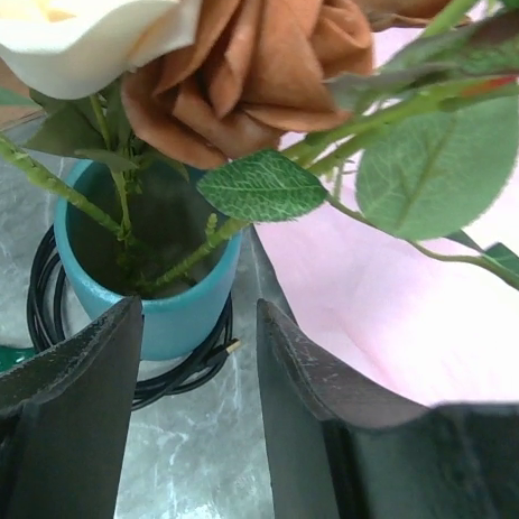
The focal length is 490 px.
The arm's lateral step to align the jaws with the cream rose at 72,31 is 1.4 centimetres to the left.
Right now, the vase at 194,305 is 4.0 centimetres from the gripper tips.
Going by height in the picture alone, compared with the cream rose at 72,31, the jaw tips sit lower.
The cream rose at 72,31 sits 6.7 centimetres from the camera.
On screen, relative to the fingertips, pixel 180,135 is higher.
